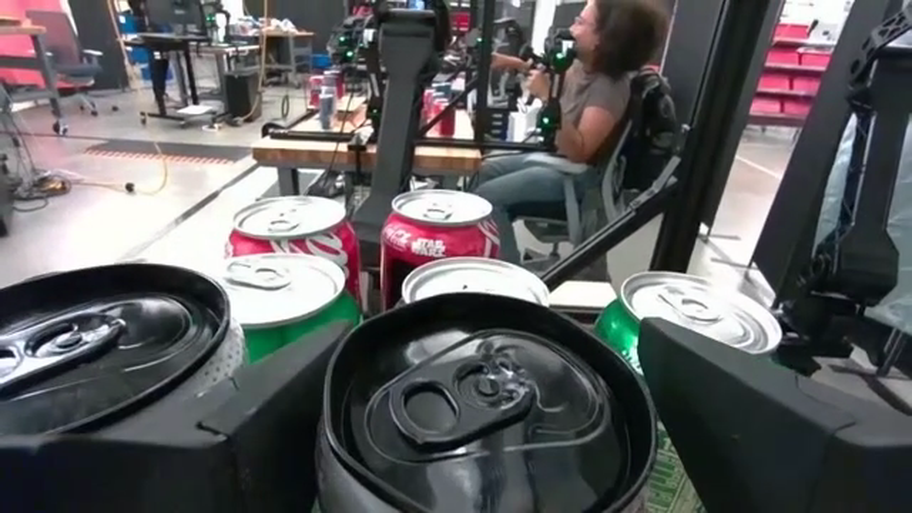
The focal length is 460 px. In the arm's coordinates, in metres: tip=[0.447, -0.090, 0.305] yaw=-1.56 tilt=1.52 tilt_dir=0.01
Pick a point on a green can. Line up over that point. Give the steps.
Green can: at (289, 297)
Going straight down, the gripper lands at: (501, 340)
Gap right in the picture: about -0.067 m
Gap up in the picture: about 0.046 m
Picture right, in the arm's axes = (cos(yaw), sin(yaw)) = (cos(-1.56), sin(-1.56)) = (0.011, -1.000)
Picture up, in the arm's axes = (-sin(yaw), cos(yaw)) = (1.000, 0.011)
Move = gap right * picture right + gap up * picture up = -0.067 * (0.011, -1.000) + 0.046 * (1.000, 0.011) = (0.045, 0.068) m
Target = tip + move = (0.447, -0.090) + (0.045, 0.068) = (0.492, -0.022) m
Distance to move = sqrt(0.045^2 + 0.068^2) = 0.082 m
Lined up already (within 0.02 m)? 0.082 >= 0.02, so no
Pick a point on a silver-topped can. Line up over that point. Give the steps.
Silver-topped can: at (463, 272)
Going straight down, the gripper lands at: (501, 340)
Gap right in the picture: about -0.007 m
Gap up in the picture: about 0.072 m
Picture right, in the arm's axes = (cos(yaw), sin(yaw)) = (cos(-1.56), sin(-1.56)) = (0.011, -1.000)
Picture up, in the arm's axes = (-sin(yaw), cos(yaw)) = (1.000, 0.011)
Move = gap right * picture right + gap up * picture up = -0.007 * (0.011, -1.000) + 0.072 * (1.000, 0.011) = (0.072, 0.008) m
Target = tip + move = (0.447, -0.090) + (0.072, 0.008) = (0.519, -0.082) m
Distance to move = sqrt(0.072^2 + 0.008^2) = 0.072 m
Lined up already (within 0.02 m)? 0.072 >= 0.02, so no
